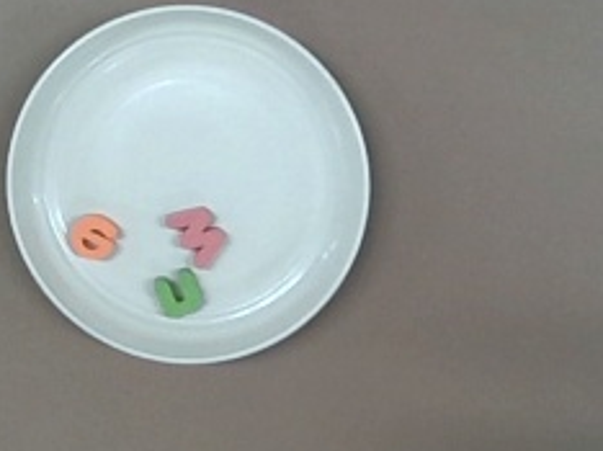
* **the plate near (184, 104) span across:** 20 cm
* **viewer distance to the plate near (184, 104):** 56 cm
